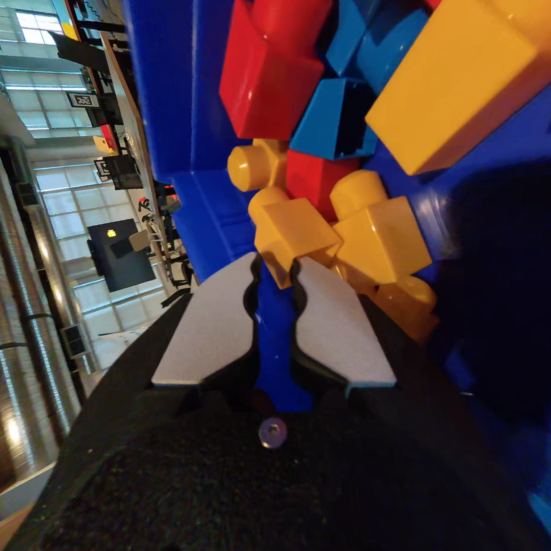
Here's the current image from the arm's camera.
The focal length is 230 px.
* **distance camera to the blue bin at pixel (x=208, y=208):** 16.6 cm.
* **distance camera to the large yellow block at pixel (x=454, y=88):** 6.9 cm.
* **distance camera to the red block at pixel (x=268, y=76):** 9.6 cm.
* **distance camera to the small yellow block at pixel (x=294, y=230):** 12.0 cm.
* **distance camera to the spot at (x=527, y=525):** 5.0 cm.
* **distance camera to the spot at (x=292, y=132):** 13.1 cm.
